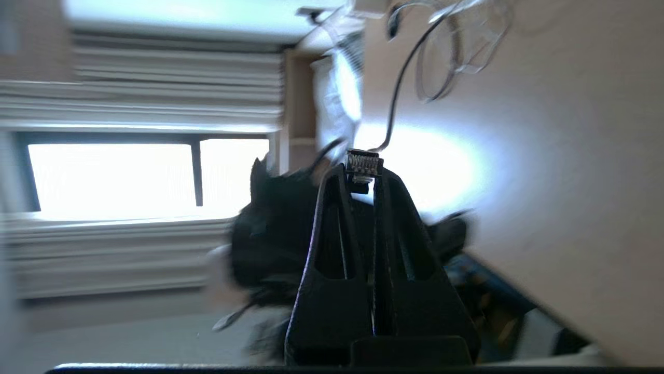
Nearer to camera: the spot at [402, 68], or the spot at [201, 214]?

The spot at [402, 68].

Nearer to camera: the spot at [486, 196], or the spot at [120, 136]?

The spot at [486, 196].

Estimate how far from the lens the spot at [45, 297] is.

I'd estimate 2.66 m.

i need the depth for the spot at [61, 272]

Looks like 2.65 m.

Q: distance between the spot at [402, 68] and the spot at [45, 297]?

About 3.32 m apart.

How long would a straight line from the spot at [87, 117] to the spot at [120, 136] be?

Around 0.29 m, point to point.

